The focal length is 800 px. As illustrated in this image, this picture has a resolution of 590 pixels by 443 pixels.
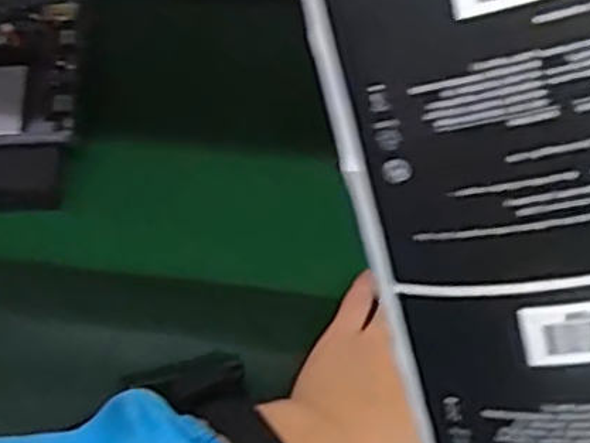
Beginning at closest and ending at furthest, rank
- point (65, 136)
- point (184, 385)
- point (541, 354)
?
point (541, 354), point (184, 385), point (65, 136)

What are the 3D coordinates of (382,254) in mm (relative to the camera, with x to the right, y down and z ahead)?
(21, 8, 216)

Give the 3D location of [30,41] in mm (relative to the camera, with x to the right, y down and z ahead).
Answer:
(-204, -140, 591)

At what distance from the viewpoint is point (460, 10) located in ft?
0.606

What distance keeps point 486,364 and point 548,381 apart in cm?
1.4

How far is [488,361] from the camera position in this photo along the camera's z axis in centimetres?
21.2

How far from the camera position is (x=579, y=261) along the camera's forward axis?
198 mm

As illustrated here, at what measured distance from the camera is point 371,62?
0.197 m

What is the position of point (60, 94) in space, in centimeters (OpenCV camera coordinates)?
(-17.5, -9.5, 57.7)

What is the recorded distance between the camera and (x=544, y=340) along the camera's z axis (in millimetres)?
204

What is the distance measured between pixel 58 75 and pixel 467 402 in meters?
0.459

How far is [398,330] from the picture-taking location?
0.222 m

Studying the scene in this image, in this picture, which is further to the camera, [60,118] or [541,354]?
[60,118]

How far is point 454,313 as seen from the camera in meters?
0.212

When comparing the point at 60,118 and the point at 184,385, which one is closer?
the point at 184,385

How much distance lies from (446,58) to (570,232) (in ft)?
0.157

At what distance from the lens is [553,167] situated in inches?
7.62

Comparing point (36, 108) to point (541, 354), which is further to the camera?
point (36, 108)

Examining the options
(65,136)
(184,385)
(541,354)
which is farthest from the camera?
(65,136)

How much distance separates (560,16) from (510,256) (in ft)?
0.180

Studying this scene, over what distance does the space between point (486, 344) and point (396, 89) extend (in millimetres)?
66

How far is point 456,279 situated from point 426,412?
0.042m

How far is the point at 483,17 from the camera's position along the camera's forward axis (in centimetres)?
18.5
